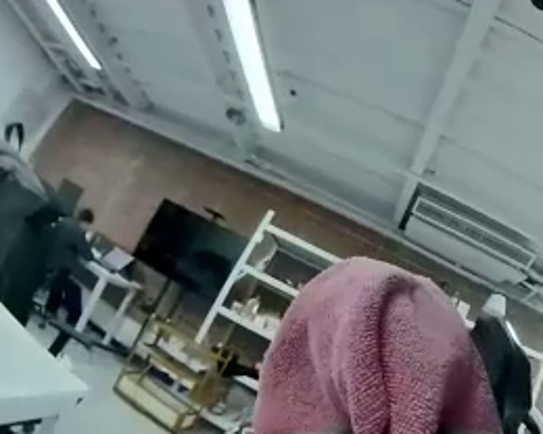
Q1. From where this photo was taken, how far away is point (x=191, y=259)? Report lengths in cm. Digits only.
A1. 341.1

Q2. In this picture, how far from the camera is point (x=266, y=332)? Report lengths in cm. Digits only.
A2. 272.1

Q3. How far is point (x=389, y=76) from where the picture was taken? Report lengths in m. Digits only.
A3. 2.063

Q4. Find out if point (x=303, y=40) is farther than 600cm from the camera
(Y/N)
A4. N

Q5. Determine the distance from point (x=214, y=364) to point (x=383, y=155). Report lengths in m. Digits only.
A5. 2.309

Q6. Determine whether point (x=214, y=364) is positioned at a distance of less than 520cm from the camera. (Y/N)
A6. Y

